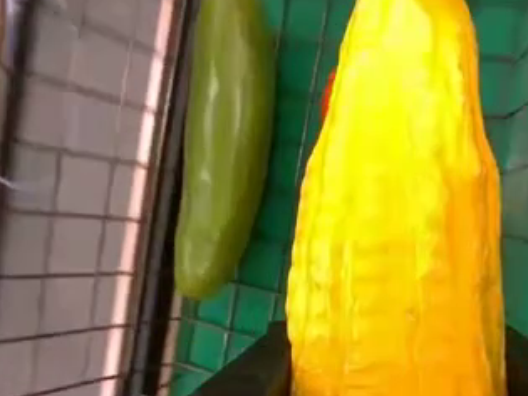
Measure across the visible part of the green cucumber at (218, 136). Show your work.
Physical size ≈ 4.3 cm
Edge pixels: (184, 133), (271, 141)
Size in the image = √((271 - 184)² + (141 - 133)²) = 87 px
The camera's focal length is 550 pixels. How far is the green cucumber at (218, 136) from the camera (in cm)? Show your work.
Depth = focal length × physical size / size in the image = 550 × 4.3 / 87 = 27.2 cm
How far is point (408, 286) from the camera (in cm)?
8.0
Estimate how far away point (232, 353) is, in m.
0.311
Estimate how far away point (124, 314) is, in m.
0.322
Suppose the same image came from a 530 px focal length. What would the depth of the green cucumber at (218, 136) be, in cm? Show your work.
Depth = focal length × physical size / size in the image = 530 × 4.3 / 87 = 26.2 cm
